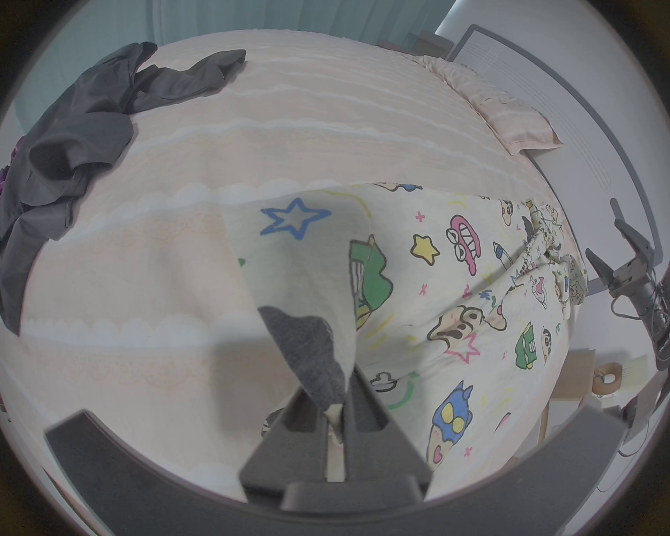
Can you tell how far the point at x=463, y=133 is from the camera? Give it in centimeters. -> 24.0cm
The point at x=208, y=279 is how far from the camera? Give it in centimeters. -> 7.9cm
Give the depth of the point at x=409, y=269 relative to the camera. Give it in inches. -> 4.1in
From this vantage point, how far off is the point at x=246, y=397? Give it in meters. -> 0.068m
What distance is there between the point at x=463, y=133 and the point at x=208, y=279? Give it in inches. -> 16.7in
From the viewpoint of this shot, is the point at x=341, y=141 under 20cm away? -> yes
